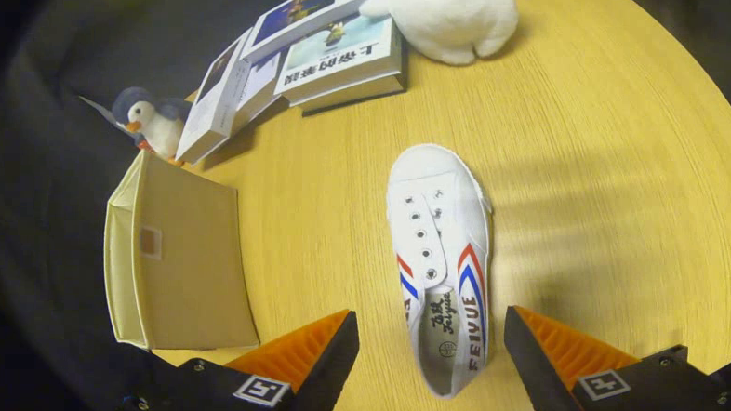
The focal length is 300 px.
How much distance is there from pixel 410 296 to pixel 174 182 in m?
0.338

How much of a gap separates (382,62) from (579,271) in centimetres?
31.9

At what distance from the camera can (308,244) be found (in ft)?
1.209

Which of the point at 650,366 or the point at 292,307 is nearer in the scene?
the point at 650,366

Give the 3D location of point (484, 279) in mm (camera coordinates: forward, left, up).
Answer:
(224, -92, -69)

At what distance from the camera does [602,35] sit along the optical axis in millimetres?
241

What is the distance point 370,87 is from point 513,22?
197mm

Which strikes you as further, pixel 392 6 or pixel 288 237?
pixel 288 237

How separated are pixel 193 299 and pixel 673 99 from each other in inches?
24.35

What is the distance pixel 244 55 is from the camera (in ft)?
1.386

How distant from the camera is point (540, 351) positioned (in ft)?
0.294

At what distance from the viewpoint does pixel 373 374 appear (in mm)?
284

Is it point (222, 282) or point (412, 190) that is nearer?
point (412, 190)

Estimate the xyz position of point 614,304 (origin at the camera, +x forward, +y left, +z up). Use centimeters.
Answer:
(18.7, -20.9, -10.5)

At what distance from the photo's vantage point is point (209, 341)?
29.9 cm

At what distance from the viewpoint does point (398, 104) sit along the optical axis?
358 millimetres

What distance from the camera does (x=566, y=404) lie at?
0.181ft

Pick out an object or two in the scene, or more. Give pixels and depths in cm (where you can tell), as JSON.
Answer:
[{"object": "desk", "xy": [617, 175], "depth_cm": 21.2}, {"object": "white shoe", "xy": [439, 258], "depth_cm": 23.5}, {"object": "storage box", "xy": [174, 267]}]
